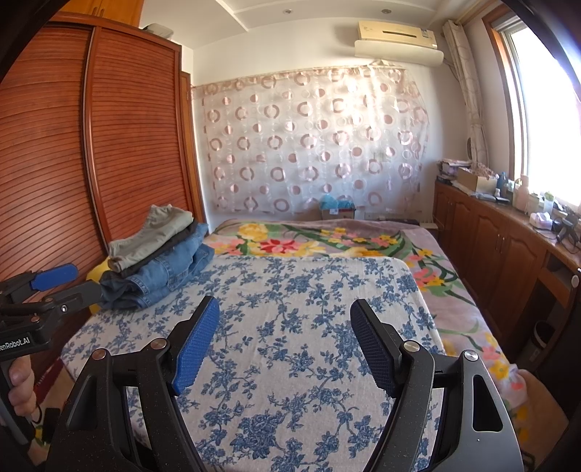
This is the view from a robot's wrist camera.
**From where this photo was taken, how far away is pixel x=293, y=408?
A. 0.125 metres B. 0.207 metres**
B.

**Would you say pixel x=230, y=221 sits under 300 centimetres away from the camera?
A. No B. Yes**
B.

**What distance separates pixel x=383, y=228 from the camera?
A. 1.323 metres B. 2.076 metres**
A.

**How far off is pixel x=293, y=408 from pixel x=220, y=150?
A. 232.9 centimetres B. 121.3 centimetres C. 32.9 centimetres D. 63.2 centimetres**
A.

